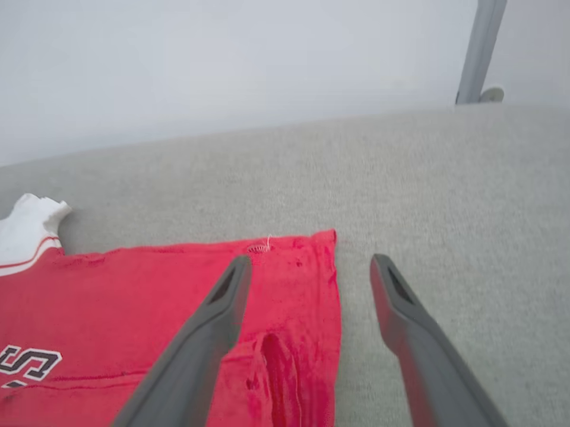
Of the grey pole near (479, 50) and the garment near (132, 296), which one is farther from the camera? Reply in plain English.
Between the garment near (132, 296) and the grey pole near (479, 50), the one lying at greater depth is the grey pole.

Answer this for the image: the surface at (198, 187) closer to the camera than the surface at (217, 126)? Return a boolean.
true

Can you tell if the surface at (122, 250) is more than 5in away from the camera? Return a boolean.
true

